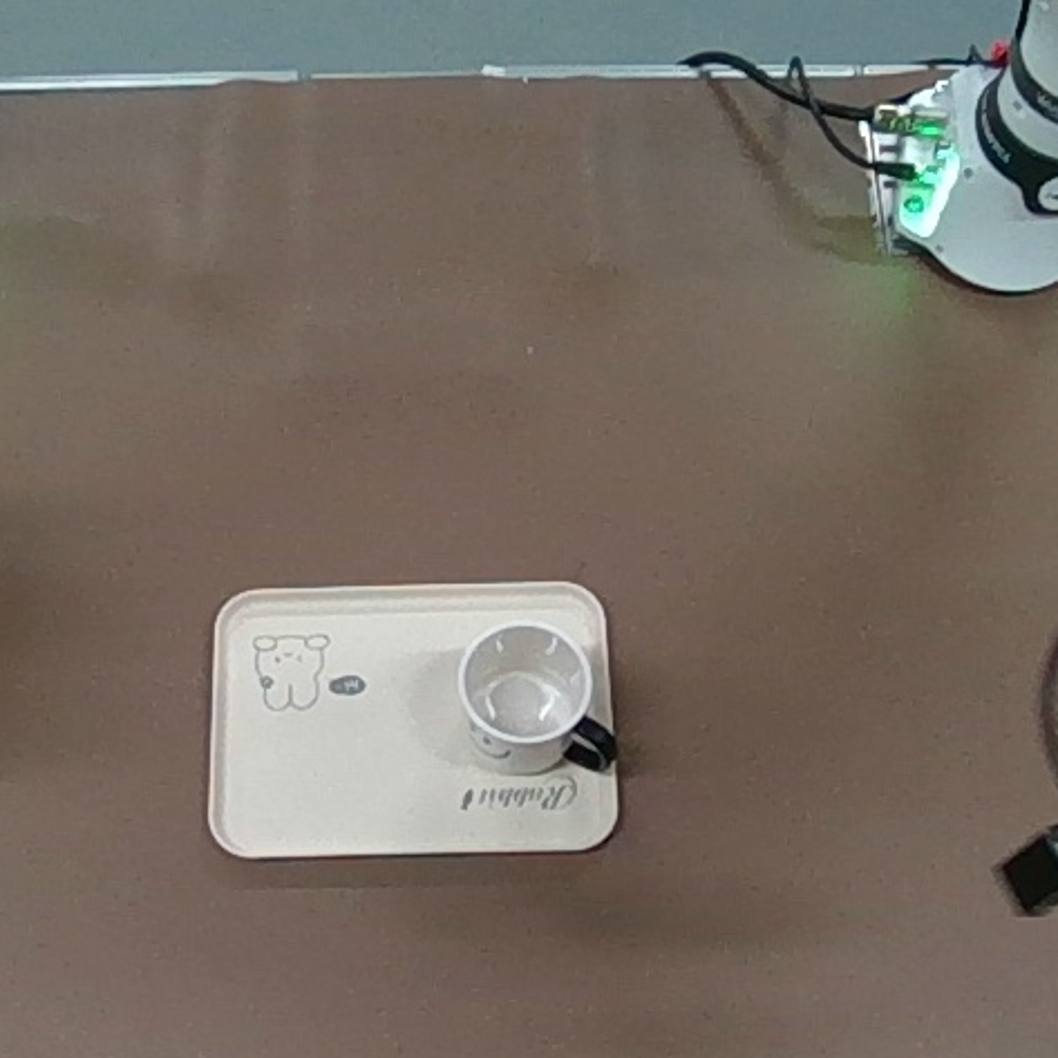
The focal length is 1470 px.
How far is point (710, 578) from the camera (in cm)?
117.9
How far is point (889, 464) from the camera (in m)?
1.209
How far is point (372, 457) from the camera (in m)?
1.224
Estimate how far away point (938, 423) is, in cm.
121.8
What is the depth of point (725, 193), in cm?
131.0
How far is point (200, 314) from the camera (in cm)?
127.4
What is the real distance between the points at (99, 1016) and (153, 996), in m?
0.041
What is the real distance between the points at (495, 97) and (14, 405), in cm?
51.8
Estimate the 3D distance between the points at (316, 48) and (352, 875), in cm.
180.3
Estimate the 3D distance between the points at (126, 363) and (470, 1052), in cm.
64.9
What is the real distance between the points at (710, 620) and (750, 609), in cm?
3.4
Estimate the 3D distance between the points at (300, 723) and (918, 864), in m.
0.476
